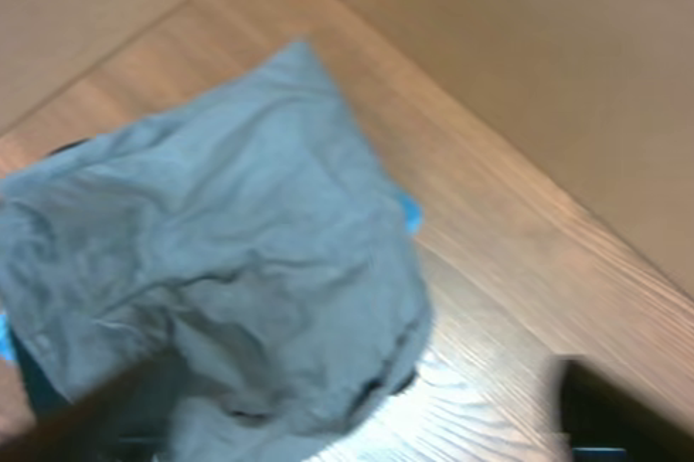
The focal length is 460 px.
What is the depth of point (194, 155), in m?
0.298
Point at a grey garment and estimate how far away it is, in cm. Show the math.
Position in the image: (213, 257)
Edges: (51, 386), (384, 172)
Size in pixels = √((384 − 51)² + (386 − 172)²) = 396 px
True size ≈ 27.1 cm
Depth = focal length × true size ÷ size in pixels = 460 × 27.1 ÷ 396 = 31.5 cm
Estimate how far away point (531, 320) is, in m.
0.501
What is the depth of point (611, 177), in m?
0.493
